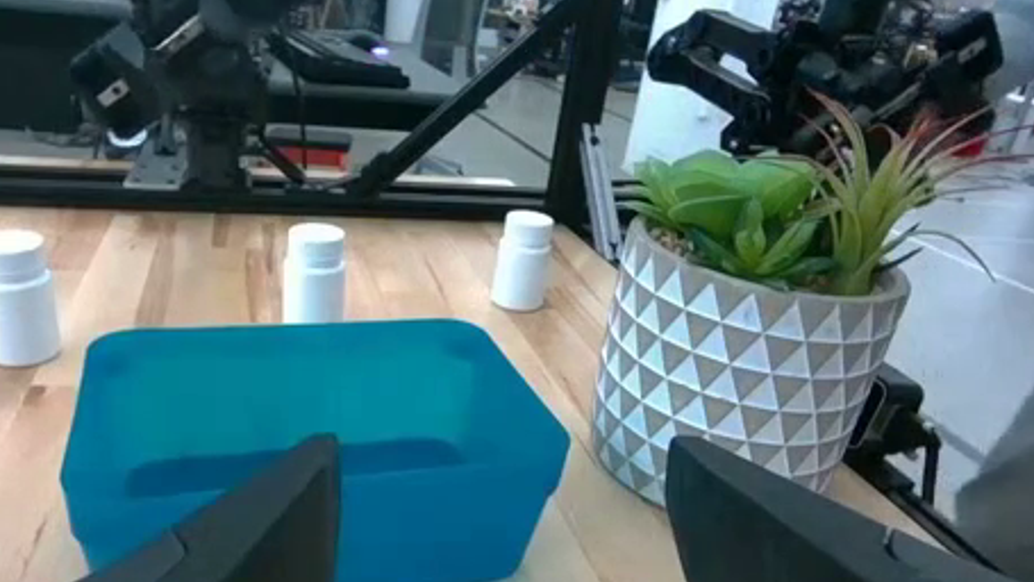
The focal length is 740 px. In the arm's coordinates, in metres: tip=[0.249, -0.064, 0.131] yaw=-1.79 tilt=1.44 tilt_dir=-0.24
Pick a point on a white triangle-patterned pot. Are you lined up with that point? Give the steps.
White triangle-patterned pot: pixel (751, 367)
Spot straight below the gripper: below the image
Error right in the image: about 0.162 m
Error up in the image: about 0.240 m
Image right, in the arm's axes = (cos(yaw), sin(yaw)) = (cos(-1.79), sin(-1.79)) = (-0.217, -0.976)
Image up, in the arm's axes = (-sin(yaw), cos(yaw)) = (0.976, -0.217)
Move = error right * image right + error up * image up = 0.162 * (-0.217, -0.976) + 0.240 * (0.976, -0.217) = (0.199, -0.210) m
Target = tip + move = (0.249, -0.064) + (0.199, -0.210) = (0.448, -0.274) m
Distance to move = sqrt(0.199^2 + (-0.210)^2) = 0.289 m
Lined up (within 0.02 m)? 0.289 >= 0.02, so no
